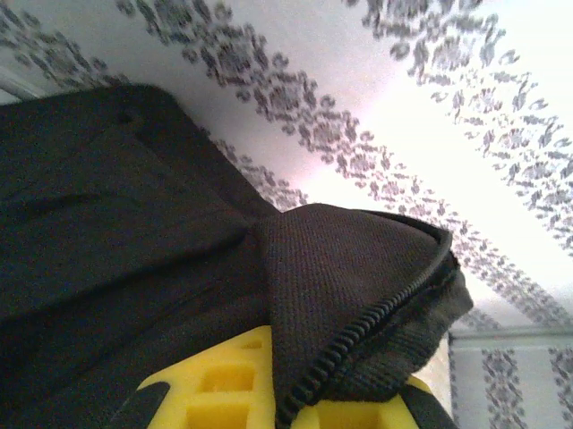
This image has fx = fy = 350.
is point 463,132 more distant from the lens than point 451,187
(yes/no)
No.
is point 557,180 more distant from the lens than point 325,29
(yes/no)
Yes.
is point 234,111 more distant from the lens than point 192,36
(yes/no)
Yes.
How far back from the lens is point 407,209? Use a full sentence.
The distance from the camera to point 407,209 is 45.9 cm.
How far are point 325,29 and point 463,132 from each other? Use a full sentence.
The distance from point 325,29 to point 463,132 is 16.7 cm.
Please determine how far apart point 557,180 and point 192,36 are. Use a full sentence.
The straight-line distance between point 557,180 and point 192,36 is 39.1 cm.
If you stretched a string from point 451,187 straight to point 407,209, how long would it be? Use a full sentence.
The straight-line distance between point 451,187 and point 407,209 is 6.6 cm.
